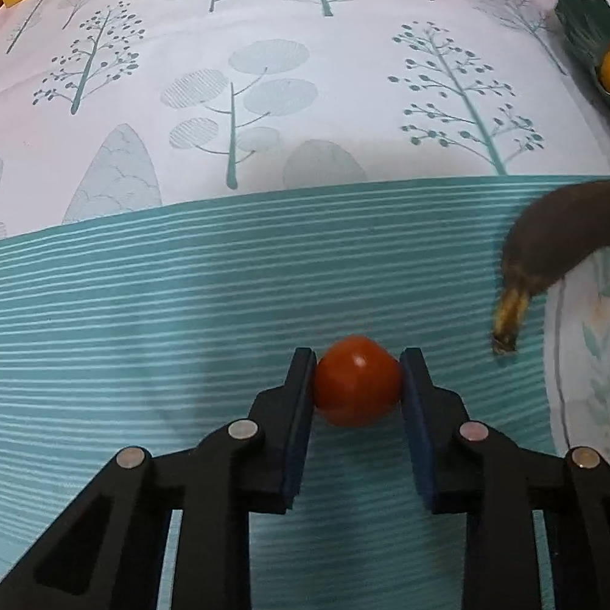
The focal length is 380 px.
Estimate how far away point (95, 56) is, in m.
0.174
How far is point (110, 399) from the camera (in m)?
0.117
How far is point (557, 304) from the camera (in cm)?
15.1
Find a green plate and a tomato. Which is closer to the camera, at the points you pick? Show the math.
Green plate: pixel (592, 25), depth ≈ 24.1 cm
Tomato: pixel (358, 379), depth ≈ 10.3 cm
Compare the depths: 10.3 < 24.1
Closer: tomato
